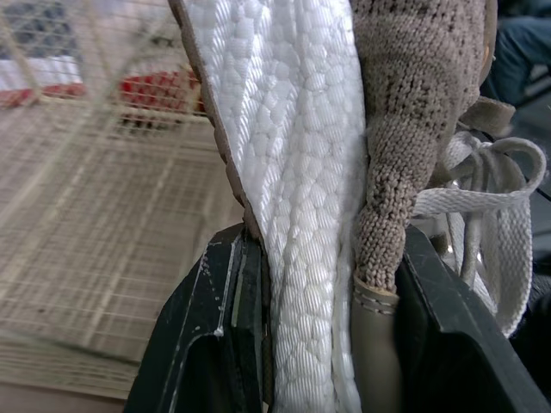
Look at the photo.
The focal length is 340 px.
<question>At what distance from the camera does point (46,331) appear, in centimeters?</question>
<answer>22.9</answer>
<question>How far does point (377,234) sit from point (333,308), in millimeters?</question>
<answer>17</answer>
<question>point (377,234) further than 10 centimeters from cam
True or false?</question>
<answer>false</answer>
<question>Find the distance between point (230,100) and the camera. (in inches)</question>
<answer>3.1</answer>
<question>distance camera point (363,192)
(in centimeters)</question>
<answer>7.0</answer>
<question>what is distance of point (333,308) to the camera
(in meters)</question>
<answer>0.065</answer>
